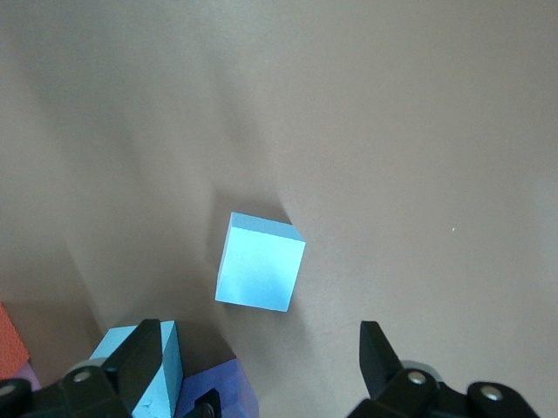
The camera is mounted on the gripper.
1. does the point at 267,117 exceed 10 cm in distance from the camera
yes
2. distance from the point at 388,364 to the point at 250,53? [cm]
26.4
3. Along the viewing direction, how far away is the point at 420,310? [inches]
14.1
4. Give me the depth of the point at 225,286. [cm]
26.3
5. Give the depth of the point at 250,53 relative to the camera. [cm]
28.8
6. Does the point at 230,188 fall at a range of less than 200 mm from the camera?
no
